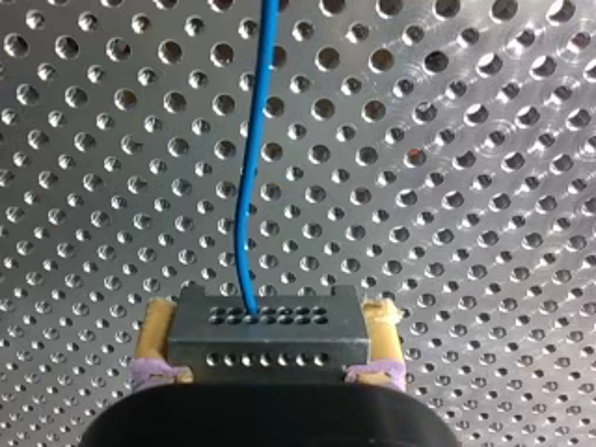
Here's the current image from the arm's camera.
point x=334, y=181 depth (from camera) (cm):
24.6
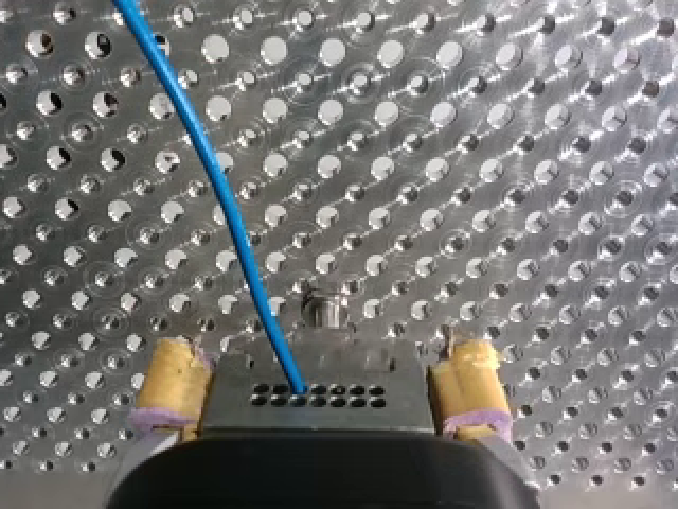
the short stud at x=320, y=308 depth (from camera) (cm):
25.5
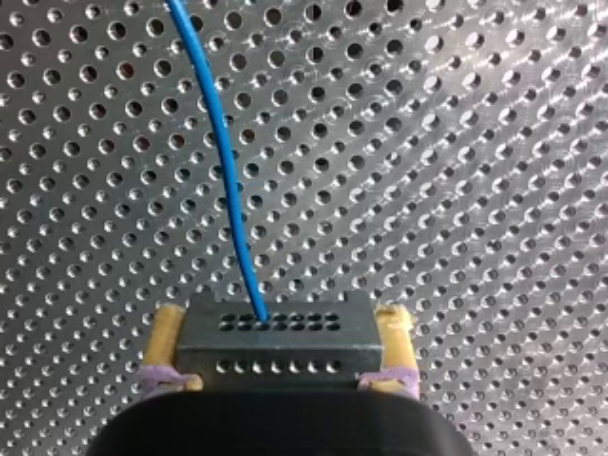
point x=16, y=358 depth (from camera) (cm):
38.7
